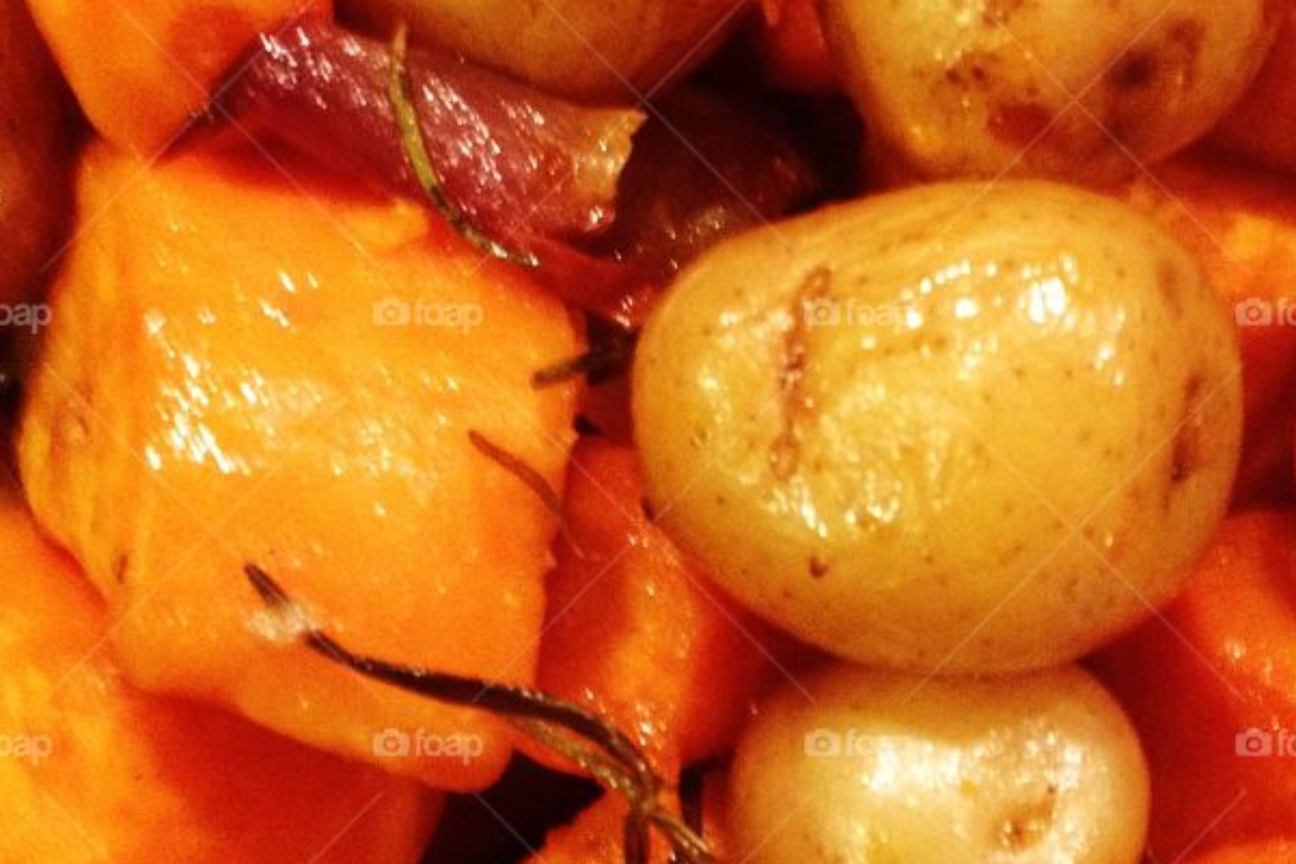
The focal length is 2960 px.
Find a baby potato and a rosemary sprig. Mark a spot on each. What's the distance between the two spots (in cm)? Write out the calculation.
Baby potato: pixel (943, 423), depth: about 19.7 cm
Rosemary sprig: pixel (648, 815), depth: about 20.2 cm
Gap across the image: about 3.3 cm
Depth gap = 20.2 - 19.7 = 0.5 cm
Straight-line distance = sqrt(gap across the image^2 + depth gap^2) = sqrt(3.3^2 + 0.5^2) = 3.3 cm
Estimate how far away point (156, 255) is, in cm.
20.9
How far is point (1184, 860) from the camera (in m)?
0.22
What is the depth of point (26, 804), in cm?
20.5
